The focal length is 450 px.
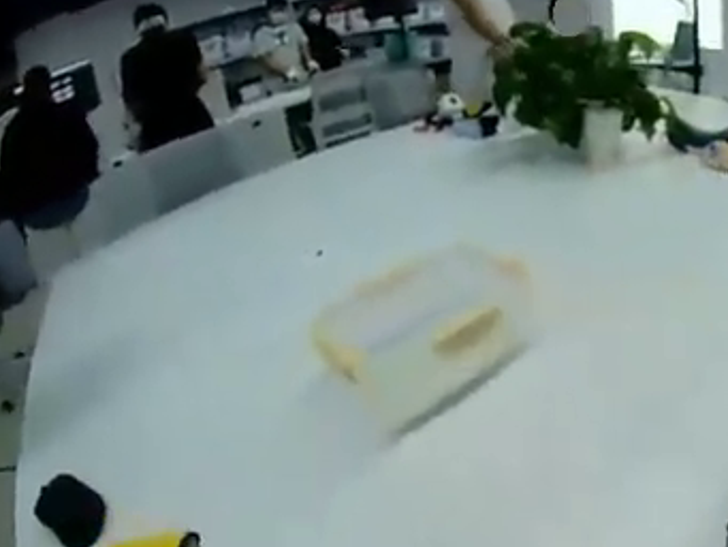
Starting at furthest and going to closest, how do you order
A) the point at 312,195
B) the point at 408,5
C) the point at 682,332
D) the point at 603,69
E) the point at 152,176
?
the point at 408,5
the point at 152,176
the point at 312,195
the point at 603,69
the point at 682,332

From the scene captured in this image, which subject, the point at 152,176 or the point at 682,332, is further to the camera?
the point at 152,176

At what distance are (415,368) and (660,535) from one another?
0.21 m

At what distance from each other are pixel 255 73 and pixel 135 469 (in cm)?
490.9

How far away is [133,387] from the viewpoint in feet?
1.58

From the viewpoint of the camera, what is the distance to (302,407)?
15.59 inches

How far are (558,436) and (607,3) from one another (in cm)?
610.7

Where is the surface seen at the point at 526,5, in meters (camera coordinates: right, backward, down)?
(2.063, -5.407, -3.933)

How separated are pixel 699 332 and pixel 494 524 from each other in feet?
0.93

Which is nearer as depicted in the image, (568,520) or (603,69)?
(568,520)

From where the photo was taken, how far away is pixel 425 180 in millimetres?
849

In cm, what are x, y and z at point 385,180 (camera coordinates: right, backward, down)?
(3.8, -89.8, -18.6)

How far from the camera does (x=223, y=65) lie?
4.36m

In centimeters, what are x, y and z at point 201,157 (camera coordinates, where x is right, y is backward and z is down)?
(-44.4, -113.9, -31.3)

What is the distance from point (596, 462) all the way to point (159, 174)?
3.769 ft

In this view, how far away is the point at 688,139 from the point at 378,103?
7.908 feet

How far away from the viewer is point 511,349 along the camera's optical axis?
0.39 meters

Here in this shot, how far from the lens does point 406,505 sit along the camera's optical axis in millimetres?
285

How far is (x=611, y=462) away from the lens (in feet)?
0.88

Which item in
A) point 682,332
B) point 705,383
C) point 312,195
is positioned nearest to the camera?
point 705,383

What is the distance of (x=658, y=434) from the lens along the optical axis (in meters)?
0.27

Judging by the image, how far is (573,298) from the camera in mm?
442

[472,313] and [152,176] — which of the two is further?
[152,176]
